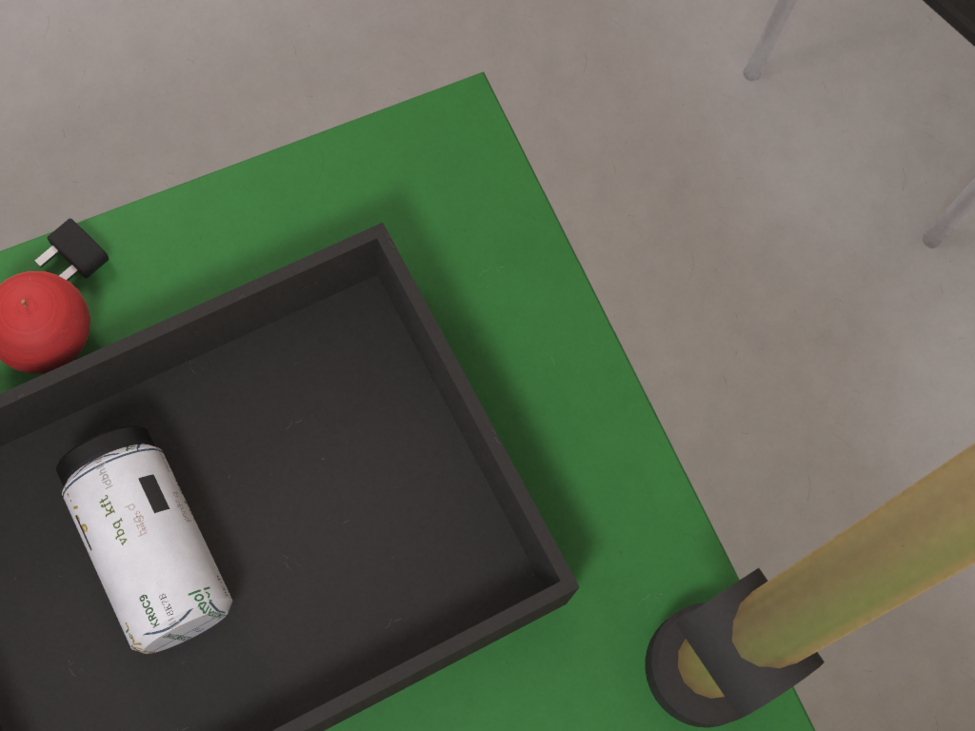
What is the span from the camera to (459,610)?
105.0cm

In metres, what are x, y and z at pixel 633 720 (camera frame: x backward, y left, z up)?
(-1.038, -0.104, -0.253)

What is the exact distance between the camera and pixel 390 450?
1.084 m

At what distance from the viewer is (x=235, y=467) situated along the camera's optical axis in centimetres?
107.1

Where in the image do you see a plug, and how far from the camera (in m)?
[74,250], 1.100 m

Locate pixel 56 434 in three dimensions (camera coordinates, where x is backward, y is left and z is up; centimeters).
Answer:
(-107.0, 31.7, -5.1)

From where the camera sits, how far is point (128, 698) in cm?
101.5

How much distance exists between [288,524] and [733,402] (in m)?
1.167

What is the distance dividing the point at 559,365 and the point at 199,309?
0.276 m

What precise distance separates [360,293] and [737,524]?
1.075 metres

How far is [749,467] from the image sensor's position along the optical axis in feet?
6.834

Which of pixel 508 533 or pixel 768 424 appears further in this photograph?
pixel 768 424

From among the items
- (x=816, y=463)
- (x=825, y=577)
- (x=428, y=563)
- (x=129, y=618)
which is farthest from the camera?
(x=816, y=463)

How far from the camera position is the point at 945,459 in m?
2.107

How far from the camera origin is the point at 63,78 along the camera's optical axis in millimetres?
2198

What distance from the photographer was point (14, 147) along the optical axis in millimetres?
2158

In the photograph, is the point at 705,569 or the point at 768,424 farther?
the point at 768,424

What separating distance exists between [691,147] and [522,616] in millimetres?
1384
